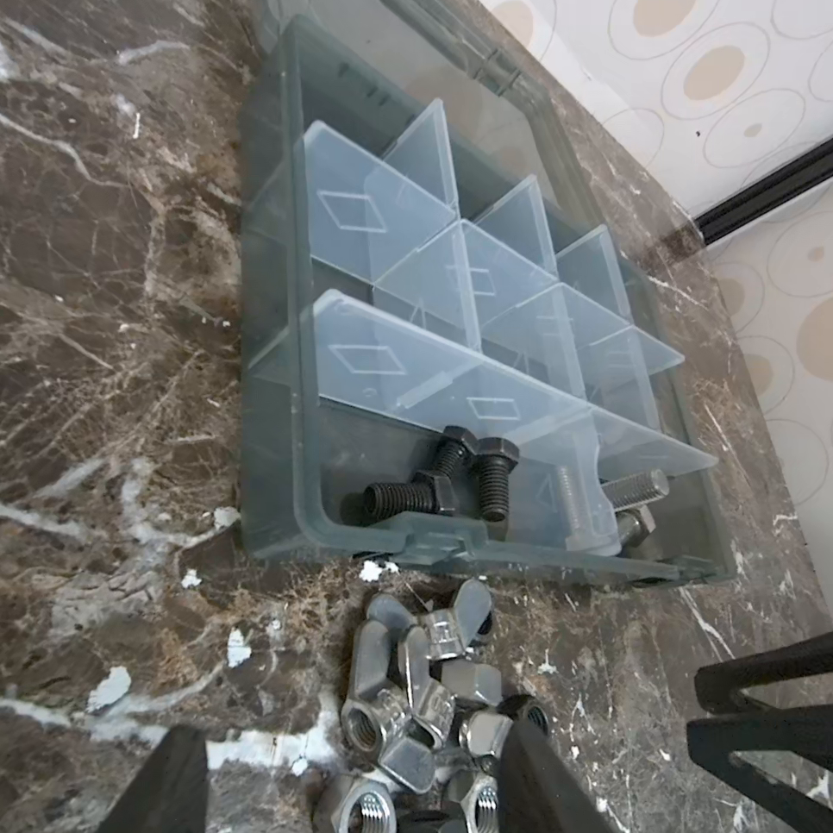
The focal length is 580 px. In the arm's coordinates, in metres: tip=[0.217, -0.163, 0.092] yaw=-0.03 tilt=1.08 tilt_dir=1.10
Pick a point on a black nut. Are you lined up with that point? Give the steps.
Black nut: pixel (433, 832)
Going straight down, the gripper lands at: (133, 758)
Error right in the picture ≈ 0.093 m
Error up in the picture ≈ -0.021 m
Picture right, in the arm's axes = (cos(yaw), sin(yaw)) = (cos(-0.03), sin(-0.03)) = (1.000, -0.030)
Picture up, in the arm's axes = (-sin(yaw), cos(yaw)) = (0.030, 1.000)
Move = error right × picture right + error up × picture up = 0.093 × (1.000, -0.030) + (-0.021) × (0.030, 1.000) = (0.092, -0.024) m
New position = tip + move = (0.217, -0.163) + (0.092, -0.024) = (0.309, -0.187) m
Distance to move = √(0.092² + (-0.024)²) = 0.095 m
Lined up (within 0.02 m)? 0.095 ≥ 0.02, so no
